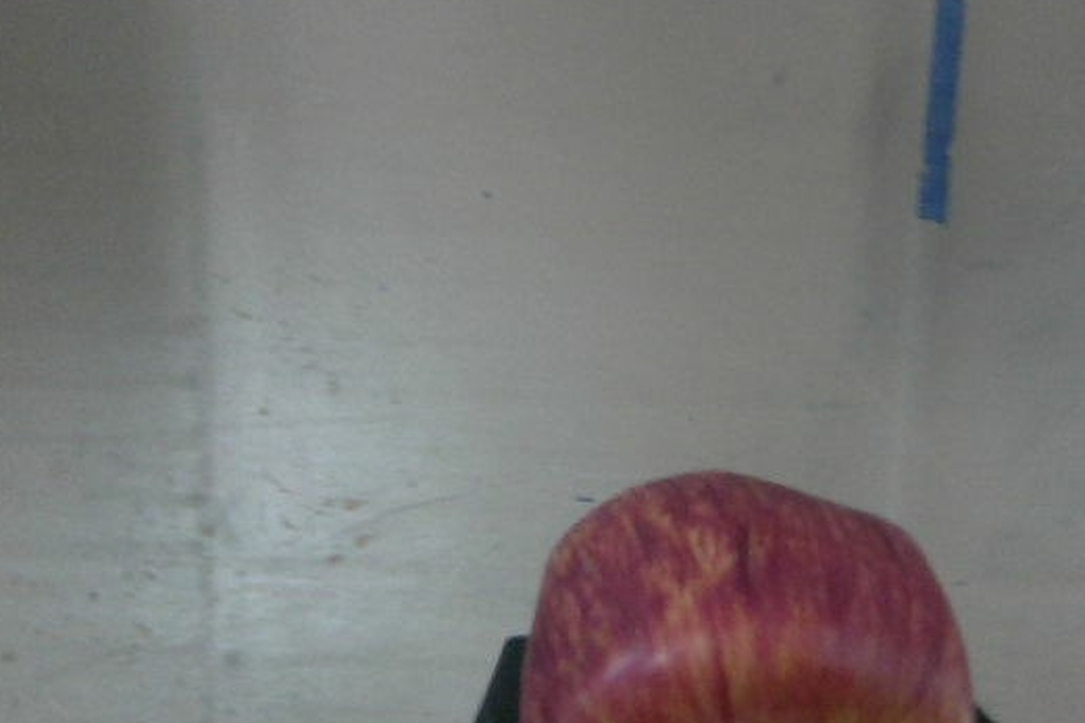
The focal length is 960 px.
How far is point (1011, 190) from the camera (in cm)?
32.8
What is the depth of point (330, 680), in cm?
34.9
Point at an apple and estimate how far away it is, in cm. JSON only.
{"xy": [748, 665], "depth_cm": 10.9}
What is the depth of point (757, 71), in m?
0.321
